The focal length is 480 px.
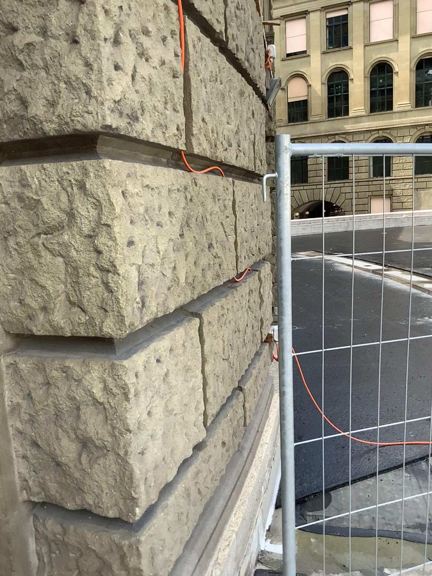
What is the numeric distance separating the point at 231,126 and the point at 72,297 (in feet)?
4.50

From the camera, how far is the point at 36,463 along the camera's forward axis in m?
1.38

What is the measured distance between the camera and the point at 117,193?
119cm

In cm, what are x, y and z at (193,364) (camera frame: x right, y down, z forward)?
(-8, 28, 171)

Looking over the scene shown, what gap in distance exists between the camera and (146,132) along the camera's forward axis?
4.36 feet

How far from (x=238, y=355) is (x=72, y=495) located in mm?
1140

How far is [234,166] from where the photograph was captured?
7.49 feet

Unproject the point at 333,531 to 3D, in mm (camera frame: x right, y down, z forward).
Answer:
(670, 1412, 2764)

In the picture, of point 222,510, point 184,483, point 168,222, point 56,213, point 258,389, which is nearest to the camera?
point 56,213

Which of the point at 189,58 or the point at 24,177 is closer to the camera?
the point at 24,177

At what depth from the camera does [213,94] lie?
6.45ft

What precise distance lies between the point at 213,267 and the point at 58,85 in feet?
3.18

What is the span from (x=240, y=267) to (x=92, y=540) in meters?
1.41

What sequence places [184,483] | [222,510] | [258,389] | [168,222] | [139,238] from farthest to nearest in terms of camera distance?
[258,389] → [222,510] → [184,483] → [168,222] → [139,238]

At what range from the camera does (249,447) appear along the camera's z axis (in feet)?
8.25

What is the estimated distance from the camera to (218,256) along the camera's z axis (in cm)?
201

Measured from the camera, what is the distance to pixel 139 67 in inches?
50.7

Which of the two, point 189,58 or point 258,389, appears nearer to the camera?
point 189,58

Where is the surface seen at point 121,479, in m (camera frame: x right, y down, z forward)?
(-0.26, 0.52, 1.29)

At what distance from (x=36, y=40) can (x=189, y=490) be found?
1425mm

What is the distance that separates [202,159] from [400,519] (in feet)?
7.05

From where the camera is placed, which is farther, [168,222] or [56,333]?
[168,222]

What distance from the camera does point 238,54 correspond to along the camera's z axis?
2.39 meters
